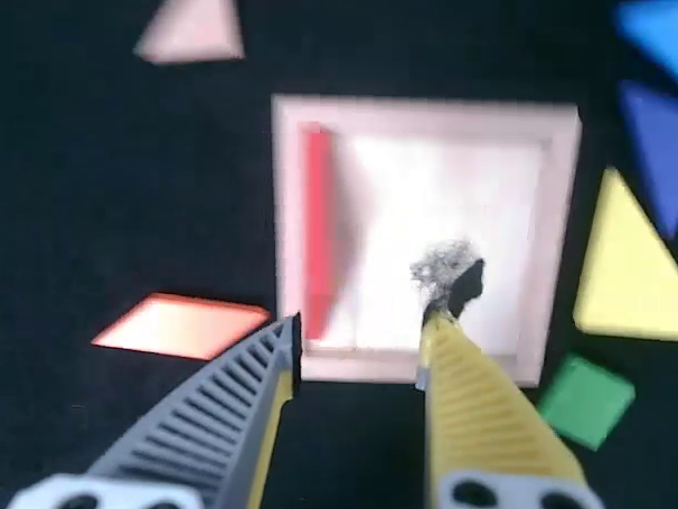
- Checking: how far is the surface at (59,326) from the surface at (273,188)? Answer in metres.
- Approximately 0.11 metres.
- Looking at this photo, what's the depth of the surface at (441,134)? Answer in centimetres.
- Approximately 20 centimetres.
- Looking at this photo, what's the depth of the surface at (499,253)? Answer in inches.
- It's roughly 9 inches from the lens.
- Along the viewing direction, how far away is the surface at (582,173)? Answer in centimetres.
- Estimated at 21 centimetres.
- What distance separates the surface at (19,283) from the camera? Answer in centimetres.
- Somewhere near 21 centimetres.
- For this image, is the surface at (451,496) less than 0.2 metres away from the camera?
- yes
